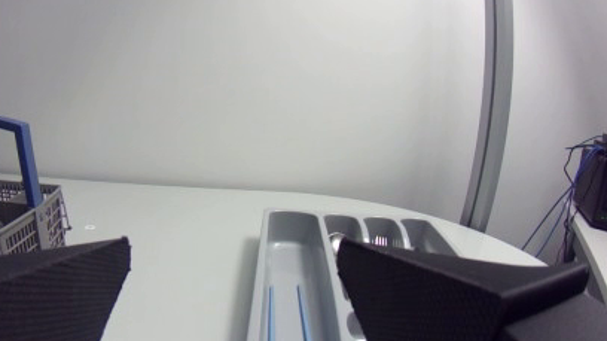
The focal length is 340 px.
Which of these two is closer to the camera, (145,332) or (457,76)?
(145,332)

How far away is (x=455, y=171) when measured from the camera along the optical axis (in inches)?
36.90

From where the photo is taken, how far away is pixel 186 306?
35.2 centimetres

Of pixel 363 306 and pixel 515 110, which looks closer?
pixel 363 306

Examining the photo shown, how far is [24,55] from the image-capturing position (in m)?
0.60

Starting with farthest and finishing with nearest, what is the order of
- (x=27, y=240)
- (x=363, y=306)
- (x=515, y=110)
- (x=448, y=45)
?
(x=515, y=110) → (x=448, y=45) → (x=27, y=240) → (x=363, y=306)

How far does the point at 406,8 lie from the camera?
0.79 meters

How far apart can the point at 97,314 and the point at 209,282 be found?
1.159 ft

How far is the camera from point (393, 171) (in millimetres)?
892

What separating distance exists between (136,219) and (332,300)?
0.40 meters

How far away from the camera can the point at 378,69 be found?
0.81 m

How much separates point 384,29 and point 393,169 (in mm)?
362

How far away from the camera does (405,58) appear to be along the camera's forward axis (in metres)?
0.82

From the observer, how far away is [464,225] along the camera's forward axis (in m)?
0.72

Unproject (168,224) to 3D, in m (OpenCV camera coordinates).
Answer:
(-0.233, 0.096, 0.555)

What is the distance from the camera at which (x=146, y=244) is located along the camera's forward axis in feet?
1.54

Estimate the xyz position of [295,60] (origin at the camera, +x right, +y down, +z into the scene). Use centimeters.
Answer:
(-1.4, -25.7, 76.5)

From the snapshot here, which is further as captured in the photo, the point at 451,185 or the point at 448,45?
the point at 451,185

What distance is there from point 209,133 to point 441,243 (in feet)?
1.81

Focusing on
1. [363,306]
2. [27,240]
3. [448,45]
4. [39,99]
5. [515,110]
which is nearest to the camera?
[363,306]

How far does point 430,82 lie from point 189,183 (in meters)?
0.68

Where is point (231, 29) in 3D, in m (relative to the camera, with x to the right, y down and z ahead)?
(-0.156, -0.324, 0.715)

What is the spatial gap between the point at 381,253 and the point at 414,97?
2.740ft
